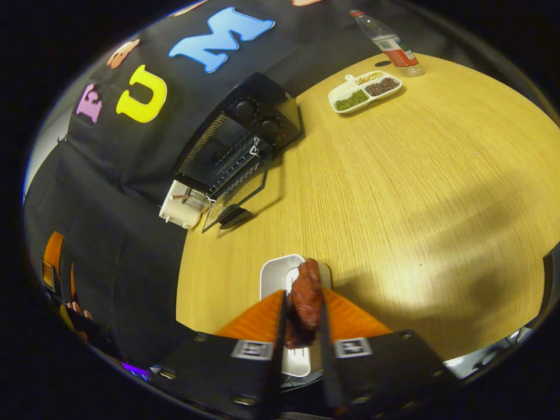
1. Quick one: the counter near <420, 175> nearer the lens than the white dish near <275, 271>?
yes
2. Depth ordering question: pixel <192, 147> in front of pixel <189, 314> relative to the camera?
yes
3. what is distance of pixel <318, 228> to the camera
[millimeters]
226 mm
